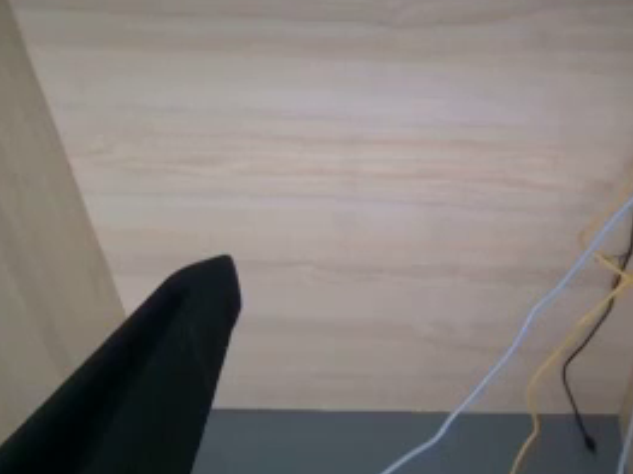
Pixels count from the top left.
(1) Tell me how far it is between point column 561, row 362 and point column 444, row 104. Use centimeters.
Solution: 44.6 centimetres.
(2) what is distance of point column 265, row 188 to the camera
Use centimeters.
Solution: 100.2 centimetres.
(3) What's the depth of point column 427, row 239 in this frame? Use centimeters.
Solution: 101.6 centimetres.
(4) How far away does point column 367, row 359 sit from the point where this was shot? Use centimeters.
Solution: 117.6 centimetres.
(5) From the camera, how far is point column 537, row 66? Use centimeters.
Solution: 84.4 centimetres.
